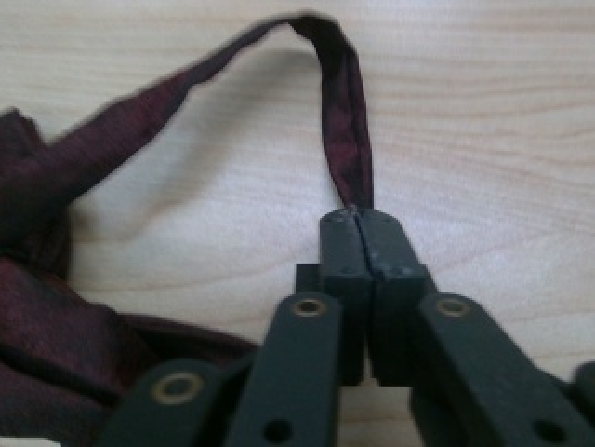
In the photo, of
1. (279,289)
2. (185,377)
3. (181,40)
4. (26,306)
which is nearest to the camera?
(185,377)

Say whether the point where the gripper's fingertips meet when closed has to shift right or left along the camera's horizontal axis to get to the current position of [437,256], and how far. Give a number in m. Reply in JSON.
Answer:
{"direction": "right", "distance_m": 0.024}

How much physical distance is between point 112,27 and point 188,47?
0.093 ft

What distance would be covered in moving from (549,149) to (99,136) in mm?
125

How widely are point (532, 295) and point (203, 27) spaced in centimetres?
13.3

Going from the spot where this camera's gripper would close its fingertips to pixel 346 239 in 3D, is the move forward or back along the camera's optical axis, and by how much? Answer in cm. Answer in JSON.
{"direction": "back", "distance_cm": 2.5}

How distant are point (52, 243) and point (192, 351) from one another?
0.046 metres

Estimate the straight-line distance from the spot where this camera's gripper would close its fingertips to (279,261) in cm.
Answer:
2.3

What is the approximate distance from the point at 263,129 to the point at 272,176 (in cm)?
1.6

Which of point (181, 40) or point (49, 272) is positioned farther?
point (181, 40)

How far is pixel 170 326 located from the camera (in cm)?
9.5

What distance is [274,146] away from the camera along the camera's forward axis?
0.126 metres

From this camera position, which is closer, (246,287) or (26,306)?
(26,306)

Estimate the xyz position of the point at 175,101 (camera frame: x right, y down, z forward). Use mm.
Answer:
(-31, -31, 105)

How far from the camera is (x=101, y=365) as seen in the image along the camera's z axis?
0.090 metres

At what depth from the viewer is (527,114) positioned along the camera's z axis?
0.121 metres

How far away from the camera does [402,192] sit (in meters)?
0.119

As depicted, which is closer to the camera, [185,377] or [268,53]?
[185,377]

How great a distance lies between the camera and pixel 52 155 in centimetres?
9.9

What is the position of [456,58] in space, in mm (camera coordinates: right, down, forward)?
(51, -53, 127)

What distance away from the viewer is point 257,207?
0.122 metres

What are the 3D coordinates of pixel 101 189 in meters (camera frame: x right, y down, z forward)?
(-0.060, -0.011, 0.128)

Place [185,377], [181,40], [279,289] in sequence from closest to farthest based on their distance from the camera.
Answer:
1. [185,377]
2. [279,289]
3. [181,40]

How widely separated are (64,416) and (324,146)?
0.091m

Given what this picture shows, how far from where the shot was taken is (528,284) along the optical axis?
110 millimetres

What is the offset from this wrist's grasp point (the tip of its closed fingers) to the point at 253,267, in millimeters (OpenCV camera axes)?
(-29, 6, 7)

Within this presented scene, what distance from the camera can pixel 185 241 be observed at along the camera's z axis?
0.122 m
